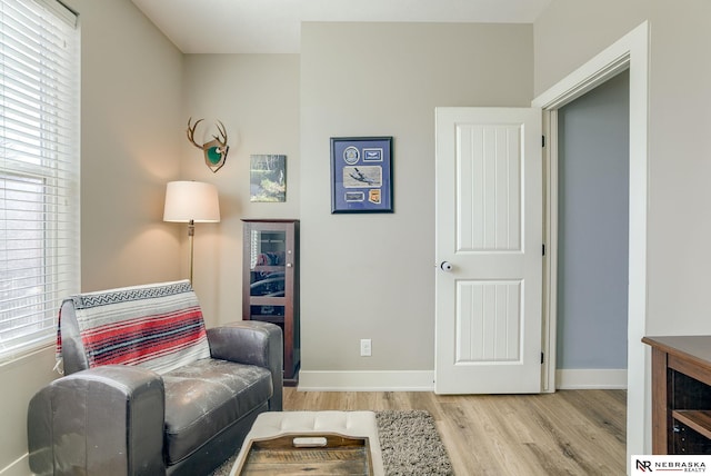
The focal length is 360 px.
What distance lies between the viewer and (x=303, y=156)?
2.65 m

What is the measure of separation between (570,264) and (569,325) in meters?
0.45

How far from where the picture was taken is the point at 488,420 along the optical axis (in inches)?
86.8

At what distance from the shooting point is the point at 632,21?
1.66m

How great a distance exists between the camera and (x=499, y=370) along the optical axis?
251 centimetres

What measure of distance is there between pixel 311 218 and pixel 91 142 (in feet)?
4.56

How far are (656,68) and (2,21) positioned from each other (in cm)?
285

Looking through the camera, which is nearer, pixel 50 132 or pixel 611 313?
pixel 50 132

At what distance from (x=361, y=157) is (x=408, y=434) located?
1.82 metres

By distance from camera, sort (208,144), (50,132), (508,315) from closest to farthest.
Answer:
(50,132) → (508,315) → (208,144)

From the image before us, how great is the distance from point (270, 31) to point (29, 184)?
1891mm

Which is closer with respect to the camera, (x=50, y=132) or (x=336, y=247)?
(x=50, y=132)

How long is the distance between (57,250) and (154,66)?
154cm

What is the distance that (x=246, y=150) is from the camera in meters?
3.08

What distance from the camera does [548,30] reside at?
2.43 meters

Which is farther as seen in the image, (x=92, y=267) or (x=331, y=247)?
(x=331, y=247)

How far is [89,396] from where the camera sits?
1325mm

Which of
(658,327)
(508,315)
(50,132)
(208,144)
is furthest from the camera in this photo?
(208,144)

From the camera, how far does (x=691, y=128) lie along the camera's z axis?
1.43 meters

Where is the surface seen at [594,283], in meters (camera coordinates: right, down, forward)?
(1.76, 0.33, 2.62)

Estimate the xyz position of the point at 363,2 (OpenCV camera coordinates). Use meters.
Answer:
(0.06, -1.57, 2.38)

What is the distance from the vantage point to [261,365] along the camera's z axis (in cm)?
193

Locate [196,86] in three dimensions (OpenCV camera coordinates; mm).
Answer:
(-1368, -1302, 3061)
